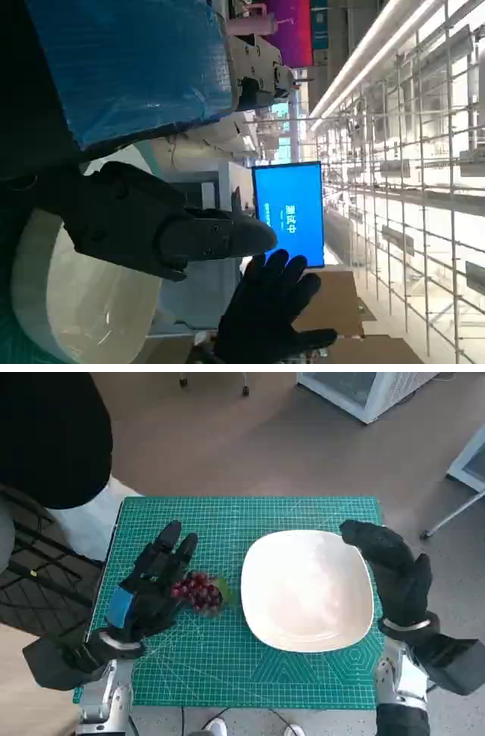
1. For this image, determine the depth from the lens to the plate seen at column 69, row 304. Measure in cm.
~30.1 centimeters.
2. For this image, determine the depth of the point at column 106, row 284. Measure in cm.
~37.5 centimeters.
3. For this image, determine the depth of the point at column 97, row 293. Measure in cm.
~35.3 centimeters.
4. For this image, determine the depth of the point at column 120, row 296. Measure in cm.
~39.7 centimeters.
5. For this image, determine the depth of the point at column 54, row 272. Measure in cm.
~28.3 centimeters.
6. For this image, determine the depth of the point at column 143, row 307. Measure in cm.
~40.7 centimeters.
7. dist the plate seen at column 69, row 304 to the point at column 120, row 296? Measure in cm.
~10.1 centimeters.
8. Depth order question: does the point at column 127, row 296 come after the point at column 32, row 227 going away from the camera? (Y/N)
Y.
